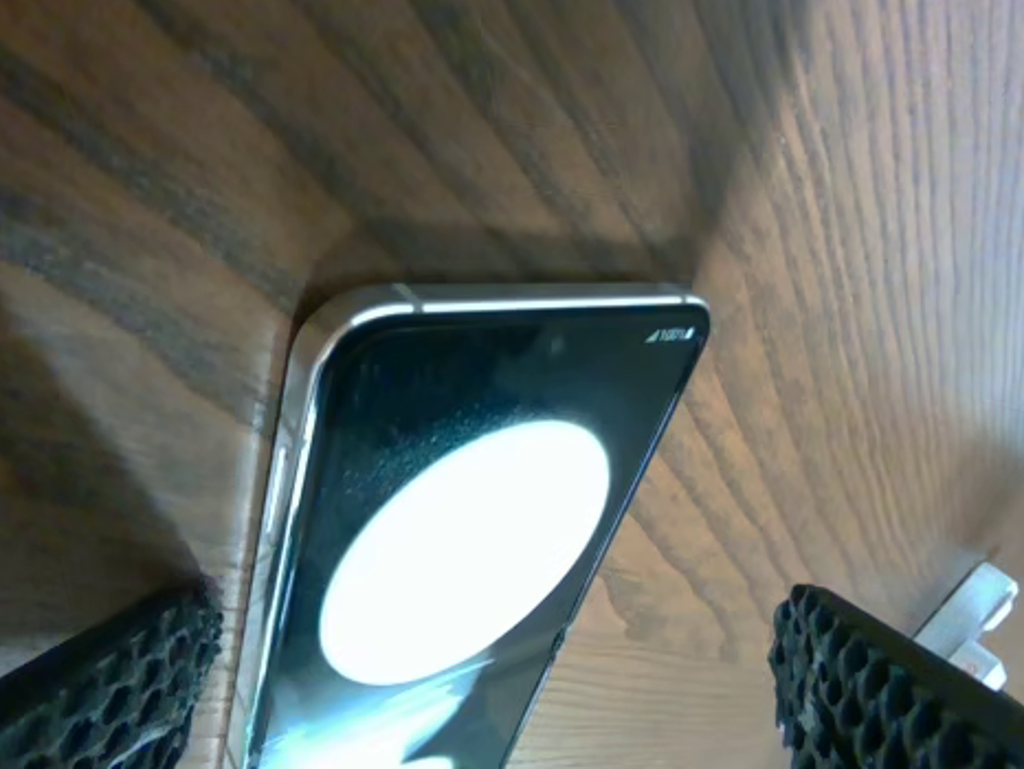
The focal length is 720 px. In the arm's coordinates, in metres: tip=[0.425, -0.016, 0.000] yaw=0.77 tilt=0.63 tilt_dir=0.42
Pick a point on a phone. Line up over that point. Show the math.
Phone: at (477, 403)
Going straight down, the gripper lands at: (419, 547)
Gap right in the image ≈ 0.011 m
Gap up in the image ≈ 0.023 m
Image right, in the arm's axes = (cos(yaw), sin(yaw)) = (cos(0.77), sin(0.77)) = (0.718, 0.696)
Image up, in the arm's axes = (-sin(yaw), cos(yaw)) = (-0.696, 0.718)
Move = gap right × image right + gap up × image up = 0.011 × (0.718, 0.696) + 0.023 × (-0.696, 0.718) = (-0.008, 0.024) m
Goal = tip + move = (0.425, -0.016) + (-0.008, 0.024) = (0.417, 0.008) m
Length of the move = √((-0.008)² + 0.024²) = 0.025 m
Lined up already (within 0.02 m)? 0.025 ≥ 0.02, so no
